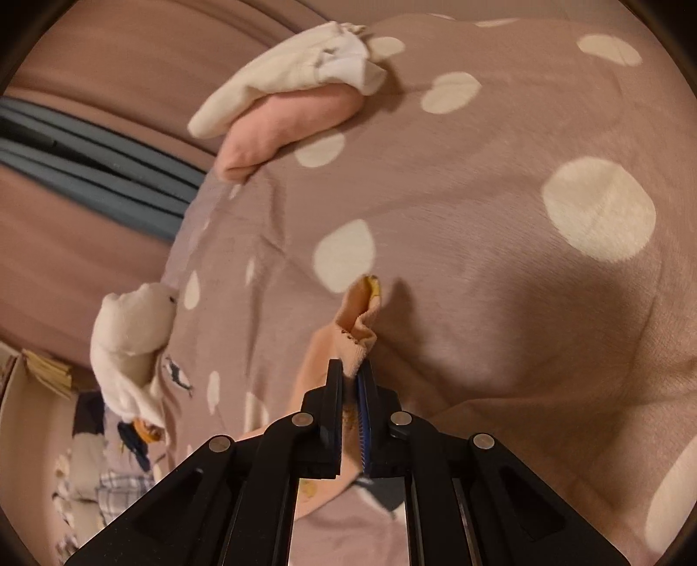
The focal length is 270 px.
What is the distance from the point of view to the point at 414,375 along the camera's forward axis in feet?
0.486

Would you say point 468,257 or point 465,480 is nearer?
point 465,480

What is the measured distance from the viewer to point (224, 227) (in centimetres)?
39.9

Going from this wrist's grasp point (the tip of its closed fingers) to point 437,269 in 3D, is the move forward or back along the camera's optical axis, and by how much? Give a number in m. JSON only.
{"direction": "forward", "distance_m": 0.036}

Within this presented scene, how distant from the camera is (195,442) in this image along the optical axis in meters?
0.404

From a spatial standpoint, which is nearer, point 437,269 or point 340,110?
point 437,269

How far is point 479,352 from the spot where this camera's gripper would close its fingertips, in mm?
69

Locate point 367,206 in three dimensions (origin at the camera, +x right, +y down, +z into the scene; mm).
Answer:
(18, -86, 239)

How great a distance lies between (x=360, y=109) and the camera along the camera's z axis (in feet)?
0.894

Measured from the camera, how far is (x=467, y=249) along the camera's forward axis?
153 millimetres

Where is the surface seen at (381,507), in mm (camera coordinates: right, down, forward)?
(22, 133, 135)

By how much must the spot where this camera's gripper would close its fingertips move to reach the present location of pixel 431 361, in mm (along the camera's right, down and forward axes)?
(47, -1, 18)

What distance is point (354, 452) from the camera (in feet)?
0.425

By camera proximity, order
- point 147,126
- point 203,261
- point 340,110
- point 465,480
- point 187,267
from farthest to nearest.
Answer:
point 147,126
point 187,267
point 203,261
point 340,110
point 465,480

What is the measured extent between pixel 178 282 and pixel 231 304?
0.359 metres

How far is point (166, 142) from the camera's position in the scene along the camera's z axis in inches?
29.69

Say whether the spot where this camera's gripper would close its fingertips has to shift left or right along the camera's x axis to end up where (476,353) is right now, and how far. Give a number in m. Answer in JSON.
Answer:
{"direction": "right", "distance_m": 0.067}

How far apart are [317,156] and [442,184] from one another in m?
0.203

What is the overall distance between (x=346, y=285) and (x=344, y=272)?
13 mm

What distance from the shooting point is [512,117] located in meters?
0.144

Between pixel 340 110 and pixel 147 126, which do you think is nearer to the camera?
pixel 340 110

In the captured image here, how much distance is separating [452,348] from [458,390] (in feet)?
0.078

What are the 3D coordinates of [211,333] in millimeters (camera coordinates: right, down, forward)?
(-223, 55, 398)

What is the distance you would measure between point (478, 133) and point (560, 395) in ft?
0.639

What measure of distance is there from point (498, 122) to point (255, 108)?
27.4 cm

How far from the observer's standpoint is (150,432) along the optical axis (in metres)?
0.521

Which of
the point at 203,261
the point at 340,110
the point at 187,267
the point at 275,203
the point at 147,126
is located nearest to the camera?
the point at 340,110
